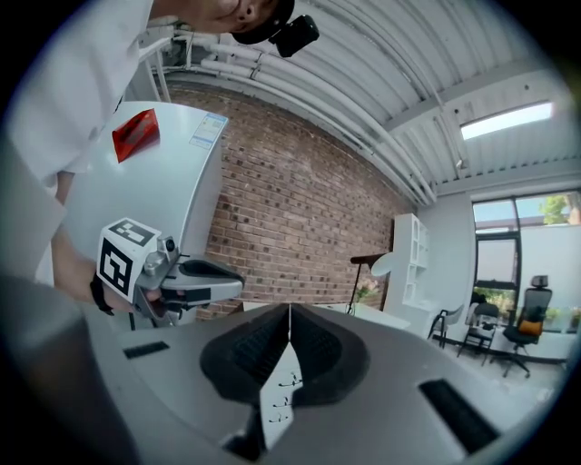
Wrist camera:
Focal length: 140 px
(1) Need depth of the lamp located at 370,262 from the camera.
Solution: 2.0 ft.
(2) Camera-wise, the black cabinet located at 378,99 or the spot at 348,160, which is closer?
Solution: Not in this picture.
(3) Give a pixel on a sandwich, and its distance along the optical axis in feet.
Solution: Sandwich not found.
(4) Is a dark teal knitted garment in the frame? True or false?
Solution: False.
